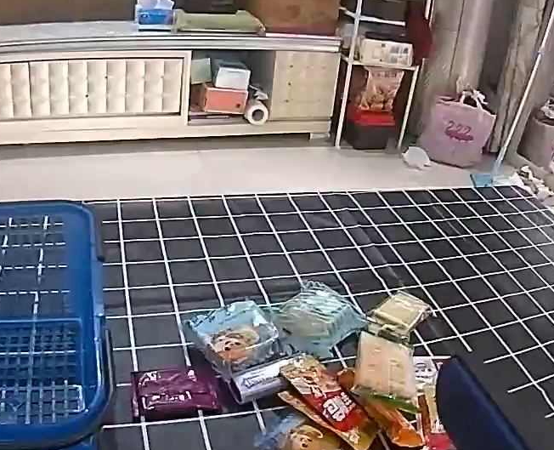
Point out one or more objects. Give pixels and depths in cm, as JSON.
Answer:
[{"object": "blue basket", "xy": [2, 319], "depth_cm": 48.2}]

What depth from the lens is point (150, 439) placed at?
0.400m

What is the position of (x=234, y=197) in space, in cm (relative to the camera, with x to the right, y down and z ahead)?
(-6.3, -4.0, 76.2)

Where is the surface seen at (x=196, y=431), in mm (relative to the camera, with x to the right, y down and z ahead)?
(-64, 176, 415)

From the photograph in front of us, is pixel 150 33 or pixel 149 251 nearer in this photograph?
pixel 149 251

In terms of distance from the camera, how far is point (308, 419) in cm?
41.9

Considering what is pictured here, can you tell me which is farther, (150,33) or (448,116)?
(448,116)

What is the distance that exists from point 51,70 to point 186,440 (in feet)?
5.040

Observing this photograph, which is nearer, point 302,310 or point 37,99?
point 302,310

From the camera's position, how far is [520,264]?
706 mm

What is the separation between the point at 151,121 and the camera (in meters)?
1.811

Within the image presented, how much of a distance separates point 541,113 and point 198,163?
1.660 metres

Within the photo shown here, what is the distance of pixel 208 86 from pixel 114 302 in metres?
1.434

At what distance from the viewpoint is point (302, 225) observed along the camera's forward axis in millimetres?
724

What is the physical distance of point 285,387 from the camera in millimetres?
458

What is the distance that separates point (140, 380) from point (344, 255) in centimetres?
32.6

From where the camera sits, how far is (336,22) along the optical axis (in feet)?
6.238

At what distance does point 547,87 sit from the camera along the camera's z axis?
2236 millimetres
